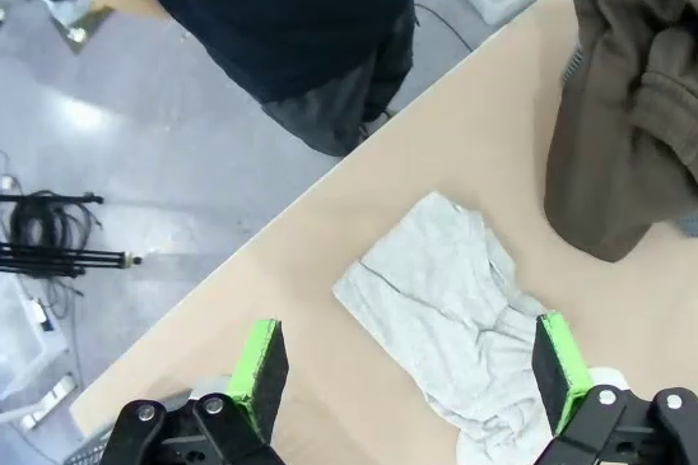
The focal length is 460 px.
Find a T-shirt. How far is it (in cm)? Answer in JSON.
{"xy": [437, 317], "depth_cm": 49.6}
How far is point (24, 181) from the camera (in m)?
1.551
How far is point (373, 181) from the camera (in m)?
0.550
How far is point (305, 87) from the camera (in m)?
0.638
